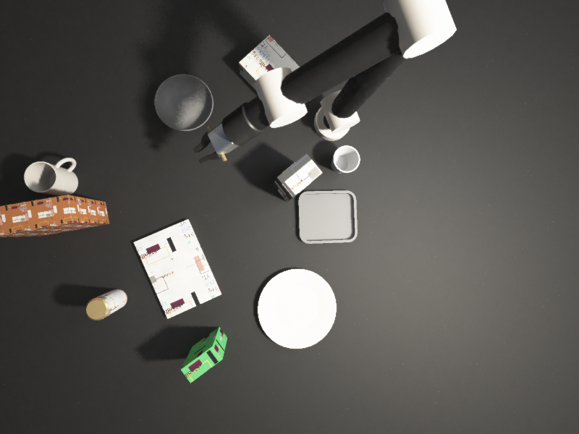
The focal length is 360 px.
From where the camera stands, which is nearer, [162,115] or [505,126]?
[162,115]

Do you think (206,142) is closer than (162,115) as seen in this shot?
Yes

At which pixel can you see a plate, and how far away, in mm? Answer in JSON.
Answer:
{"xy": [297, 308], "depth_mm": 1019}

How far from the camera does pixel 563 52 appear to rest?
1.138m

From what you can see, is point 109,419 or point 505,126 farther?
point 505,126

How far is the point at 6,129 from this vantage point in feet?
3.151

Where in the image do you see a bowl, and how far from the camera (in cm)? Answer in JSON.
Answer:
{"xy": [184, 102], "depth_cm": 100.7}

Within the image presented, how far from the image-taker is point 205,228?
1.005m

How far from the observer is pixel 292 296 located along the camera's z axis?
1019 millimetres

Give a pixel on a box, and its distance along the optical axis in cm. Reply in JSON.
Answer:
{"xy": [51, 216], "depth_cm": 77.3}

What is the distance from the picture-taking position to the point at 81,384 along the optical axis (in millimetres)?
957

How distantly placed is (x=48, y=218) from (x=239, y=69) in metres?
0.604

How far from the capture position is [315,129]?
3.409 ft

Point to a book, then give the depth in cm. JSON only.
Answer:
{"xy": [177, 268], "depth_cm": 97.8}

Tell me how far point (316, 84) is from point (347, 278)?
1.959 ft

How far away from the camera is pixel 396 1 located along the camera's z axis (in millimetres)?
514

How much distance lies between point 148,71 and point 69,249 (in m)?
0.535

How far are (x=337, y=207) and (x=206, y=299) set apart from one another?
45.0 centimetres

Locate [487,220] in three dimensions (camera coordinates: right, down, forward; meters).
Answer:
(0.602, 0.012, 1.092)

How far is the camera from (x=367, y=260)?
1049 millimetres

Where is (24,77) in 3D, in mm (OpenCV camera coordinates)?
(-717, -379, 969)
